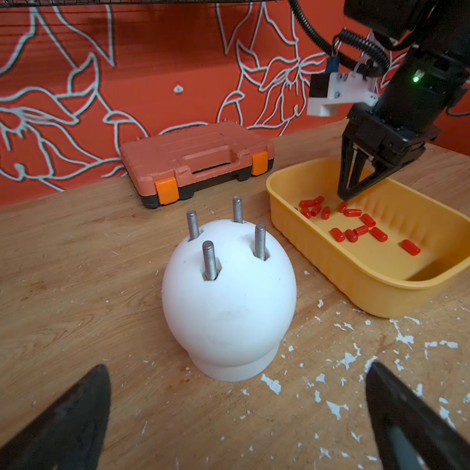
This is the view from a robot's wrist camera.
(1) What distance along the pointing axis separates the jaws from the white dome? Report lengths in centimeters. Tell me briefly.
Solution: 8.1 cm from the fingertips.
